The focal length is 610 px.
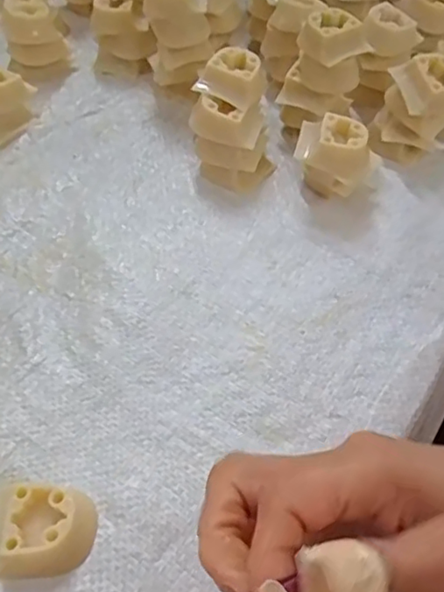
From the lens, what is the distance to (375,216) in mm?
388

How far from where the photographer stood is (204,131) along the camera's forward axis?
1.278ft

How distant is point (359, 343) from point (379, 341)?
0.012 metres

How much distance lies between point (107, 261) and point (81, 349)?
0.206ft

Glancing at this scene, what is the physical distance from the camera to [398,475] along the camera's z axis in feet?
0.612

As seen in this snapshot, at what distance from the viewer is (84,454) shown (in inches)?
11.48

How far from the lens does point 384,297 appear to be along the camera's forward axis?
353 mm

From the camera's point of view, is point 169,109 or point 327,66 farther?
point 169,109

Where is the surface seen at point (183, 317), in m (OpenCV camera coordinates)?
(-0.022, 0.012, 0.343)

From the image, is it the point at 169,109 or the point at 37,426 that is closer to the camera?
the point at 37,426

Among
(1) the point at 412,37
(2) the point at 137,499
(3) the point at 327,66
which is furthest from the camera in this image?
(1) the point at 412,37

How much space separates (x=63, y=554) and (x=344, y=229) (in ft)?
0.804

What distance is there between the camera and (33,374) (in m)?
0.316

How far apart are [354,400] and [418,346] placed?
5.2 centimetres

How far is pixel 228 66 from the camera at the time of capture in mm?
391

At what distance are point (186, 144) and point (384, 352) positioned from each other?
21.0cm

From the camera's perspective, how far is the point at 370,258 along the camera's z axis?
369 millimetres

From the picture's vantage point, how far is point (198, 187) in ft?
1.346

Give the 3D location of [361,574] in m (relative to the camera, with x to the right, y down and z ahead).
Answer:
(0.040, 0.080, 0.172)

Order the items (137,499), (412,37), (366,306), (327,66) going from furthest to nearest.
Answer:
1. (412,37)
2. (327,66)
3. (366,306)
4. (137,499)

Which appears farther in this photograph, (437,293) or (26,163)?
(26,163)

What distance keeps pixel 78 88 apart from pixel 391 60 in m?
0.238

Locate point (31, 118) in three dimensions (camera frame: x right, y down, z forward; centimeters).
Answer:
(-13.8, -12.8, 44.8)
